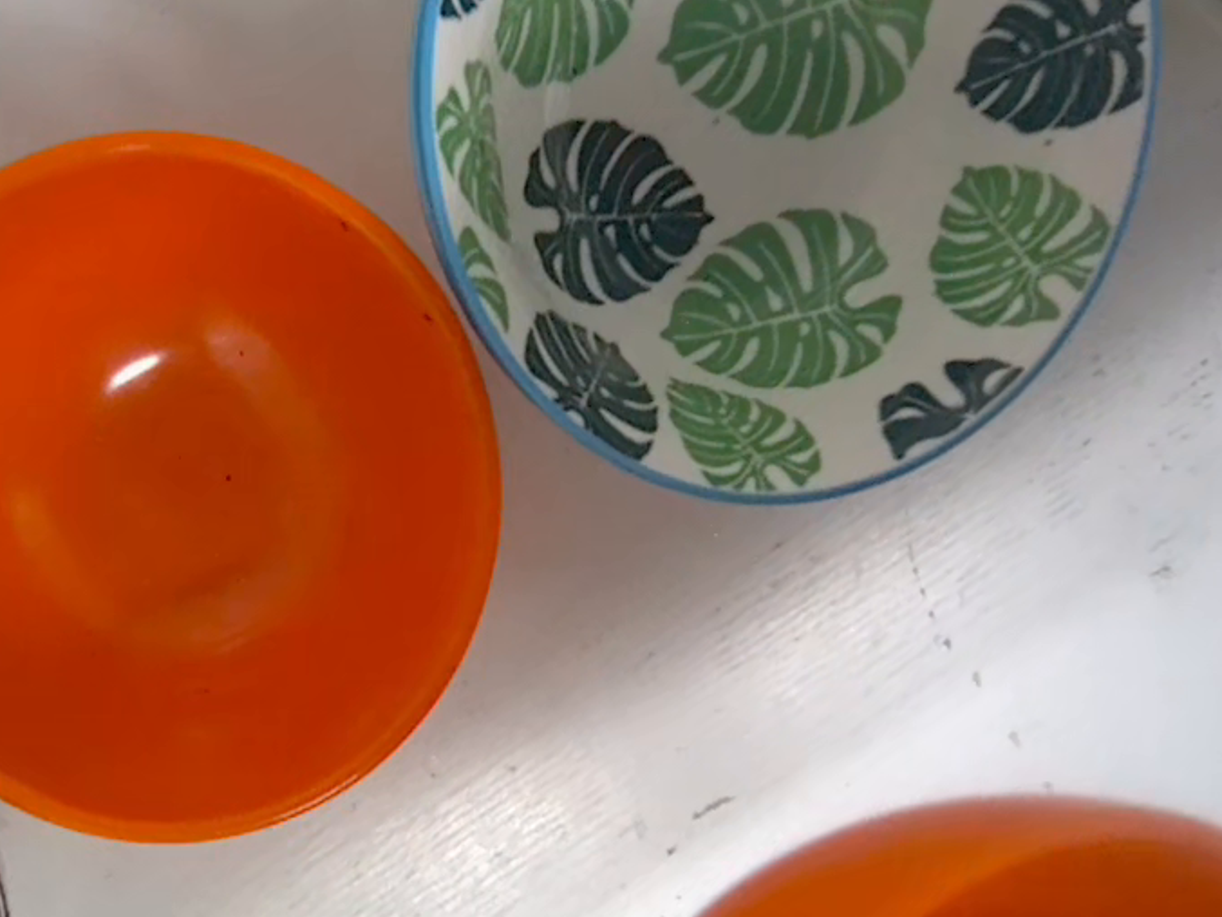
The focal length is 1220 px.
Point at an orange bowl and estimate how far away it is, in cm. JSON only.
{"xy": [154, 416], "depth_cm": 23.3}
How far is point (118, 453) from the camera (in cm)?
23.3
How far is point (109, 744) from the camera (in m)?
0.219
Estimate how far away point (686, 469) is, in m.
0.204
